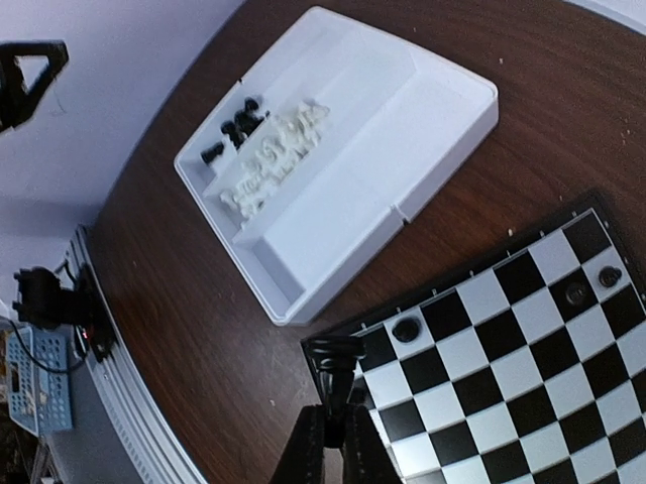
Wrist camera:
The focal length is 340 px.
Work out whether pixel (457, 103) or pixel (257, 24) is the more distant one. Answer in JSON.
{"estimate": "pixel (257, 24)"}

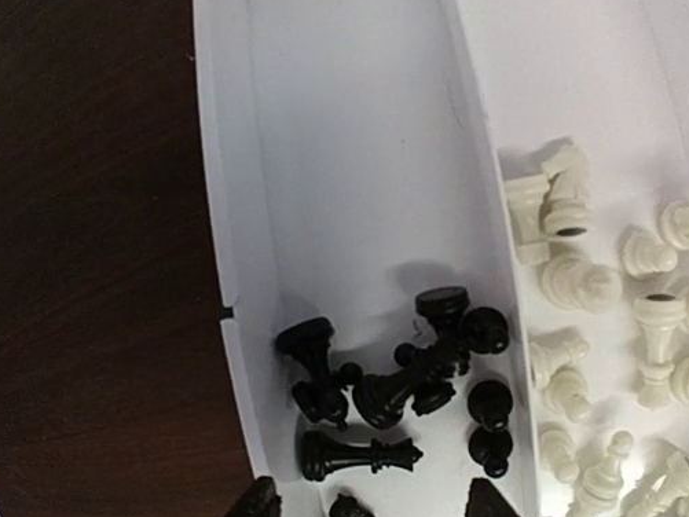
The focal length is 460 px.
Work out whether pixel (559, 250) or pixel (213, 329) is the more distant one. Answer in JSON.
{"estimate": "pixel (213, 329)"}

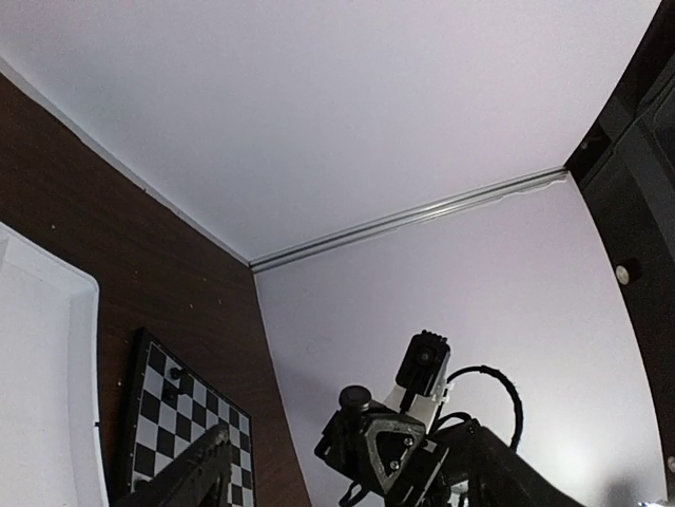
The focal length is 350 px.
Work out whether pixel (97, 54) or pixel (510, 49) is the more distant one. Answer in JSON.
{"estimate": "pixel (510, 49)"}

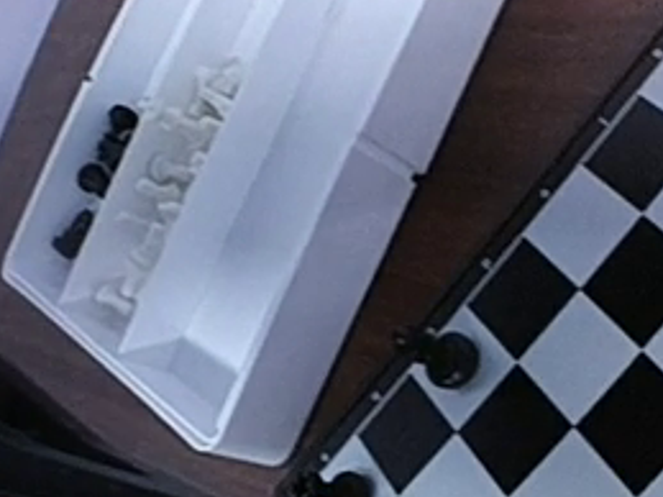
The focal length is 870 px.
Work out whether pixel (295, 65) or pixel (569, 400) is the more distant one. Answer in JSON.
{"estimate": "pixel (295, 65)"}

